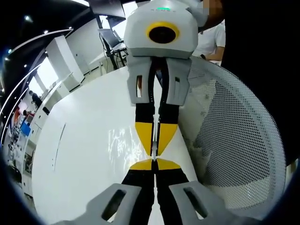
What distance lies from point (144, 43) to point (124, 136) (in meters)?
0.263

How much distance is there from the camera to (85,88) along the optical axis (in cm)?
65.3

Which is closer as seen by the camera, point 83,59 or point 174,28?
point 174,28

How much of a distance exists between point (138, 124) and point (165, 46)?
0.308 ft

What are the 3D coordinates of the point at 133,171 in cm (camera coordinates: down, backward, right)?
(5.2, -7.5, -1.7)

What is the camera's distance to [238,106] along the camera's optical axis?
0.136 metres

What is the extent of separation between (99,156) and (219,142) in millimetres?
328

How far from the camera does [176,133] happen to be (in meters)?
0.259

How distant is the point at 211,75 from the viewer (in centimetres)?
18.9

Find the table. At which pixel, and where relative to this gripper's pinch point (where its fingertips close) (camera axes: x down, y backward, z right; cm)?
[84, 155], offset (10.0, -14.3, -24.1)

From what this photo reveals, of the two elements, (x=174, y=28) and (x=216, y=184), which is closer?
(x=174, y=28)

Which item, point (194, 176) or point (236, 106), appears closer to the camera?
point (236, 106)

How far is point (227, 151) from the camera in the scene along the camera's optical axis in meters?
0.148

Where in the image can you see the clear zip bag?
[122, 145]

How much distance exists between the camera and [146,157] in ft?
0.768

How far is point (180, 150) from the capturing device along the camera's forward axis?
224 mm

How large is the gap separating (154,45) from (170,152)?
22.4 centimetres

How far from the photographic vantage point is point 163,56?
103mm

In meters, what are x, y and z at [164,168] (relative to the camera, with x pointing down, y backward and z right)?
(0.051, -0.080, 0.010)
